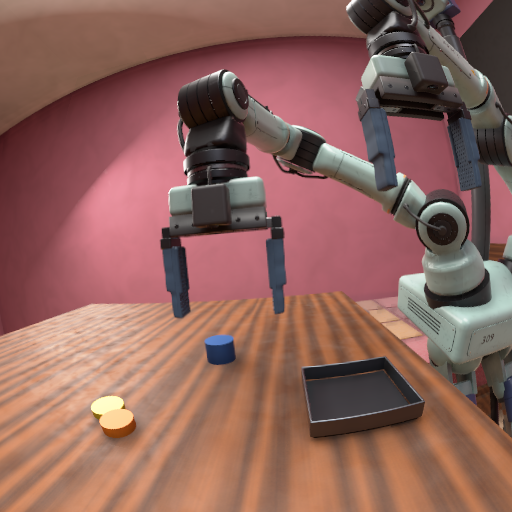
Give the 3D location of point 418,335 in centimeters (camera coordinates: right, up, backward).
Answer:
(80.1, -39.2, -109.1)

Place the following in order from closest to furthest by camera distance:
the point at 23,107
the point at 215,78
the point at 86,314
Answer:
the point at 215,78 → the point at 86,314 → the point at 23,107

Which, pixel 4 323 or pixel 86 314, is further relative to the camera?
pixel 4 323

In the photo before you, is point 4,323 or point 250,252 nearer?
point 250,252

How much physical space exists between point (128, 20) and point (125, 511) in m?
2.680

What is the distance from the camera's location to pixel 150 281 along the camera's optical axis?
2.143 metres

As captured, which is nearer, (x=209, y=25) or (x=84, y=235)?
(x=209, y=25)

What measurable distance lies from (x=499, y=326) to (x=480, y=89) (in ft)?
1.343

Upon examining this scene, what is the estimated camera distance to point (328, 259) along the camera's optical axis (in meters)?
2.011

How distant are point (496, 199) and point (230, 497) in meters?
2.299

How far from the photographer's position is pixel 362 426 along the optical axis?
21.4 centimetres

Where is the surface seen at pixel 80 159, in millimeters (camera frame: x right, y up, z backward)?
(-1779, 978, -2143)

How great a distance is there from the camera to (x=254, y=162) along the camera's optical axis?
201.2 centimetres

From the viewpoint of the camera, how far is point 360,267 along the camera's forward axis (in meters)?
1.992

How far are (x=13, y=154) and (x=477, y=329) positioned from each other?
430.3cm

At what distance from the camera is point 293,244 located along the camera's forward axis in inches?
79.77

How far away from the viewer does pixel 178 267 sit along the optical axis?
262 mm

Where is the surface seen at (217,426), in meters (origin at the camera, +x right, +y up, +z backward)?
(-0.044, -0.196, -0.258)

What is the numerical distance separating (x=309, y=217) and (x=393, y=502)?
197.1cm

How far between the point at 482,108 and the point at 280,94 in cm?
206.9

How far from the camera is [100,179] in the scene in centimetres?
213.3

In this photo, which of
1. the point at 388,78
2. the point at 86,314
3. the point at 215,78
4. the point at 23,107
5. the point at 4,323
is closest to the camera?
the point at 388,78

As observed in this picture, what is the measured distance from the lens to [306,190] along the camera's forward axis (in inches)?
78.44
